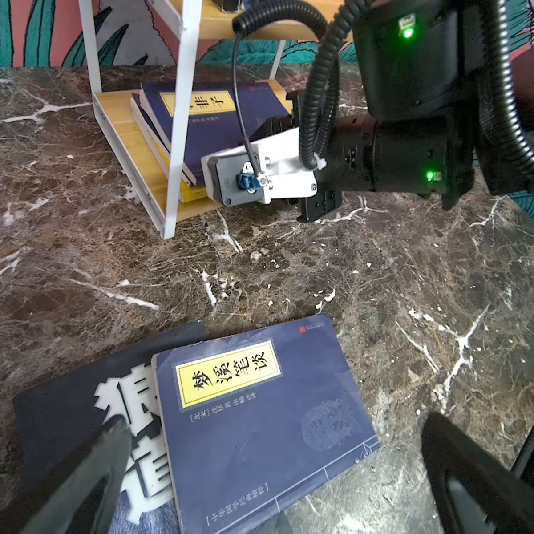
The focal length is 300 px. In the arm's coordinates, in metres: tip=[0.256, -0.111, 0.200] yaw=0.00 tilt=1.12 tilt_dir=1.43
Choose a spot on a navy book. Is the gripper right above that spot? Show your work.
Navy book: pixel (266, 421)
Spot straight below the gripper: (209, 467)
Offset right in the picture ~ 0.045 m
Offset up in the picture ~ 0.032 m
Picture right, in the arm's axes = (cos(yaw), sin(yaw)) = (cos(0.00), sin(0.00)) = (1.000, 0.000)
Picture up, in the arm's axes = (-sin(yaw), cos(yaw)) = (0.000, 1.000)
Move = offset right * picture right + offset up * picture up = 0.045 * (1.000, 0.000) + 0.032 * (0.000, 1.000) = (0.045, 0.032) m
Goal = tip + move = (0.256, -0.111) + (0.045, 0.032) = (0.301, -0.079) m
Distance to move = sqrt(0.045**2 + 0.032**2) = 0.055 m
Lined up (within 0.02 m)? 0.055 >= 0.02, so no
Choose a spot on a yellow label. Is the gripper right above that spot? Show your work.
Yellow label: pixel (212, 377)
Spot straight below the gripper: (209, 467)
Offset right in the picture ~ -0.004 m
Offset up in the picture ~ 0.061 m
Picture right, in the arm's axes = (cos(yaw), sin(yaw)) = (cos(0.00), sin(0.00)) = (1.000, 0.000)
Picture up, in the arm's axes = (-sin(yaw), cos(yaw)) = (0.000, 1.000)
Move = offset right * picture right + offset up * picture up = -0.004 * (1.000, 0.000) + 0.061 * (0.000, 1.000) = (-0.004, 0.061) m
Goal = tip + move = (0.256, -0.111) + (-0.004, 0.061) = (0.252, -0.050) m
Distance to move = sqrt((-0.004)**2 + 0.061**2) = 0.061 m
Lined up (within 0.02 m)? 0.061 >= 0.02, so no
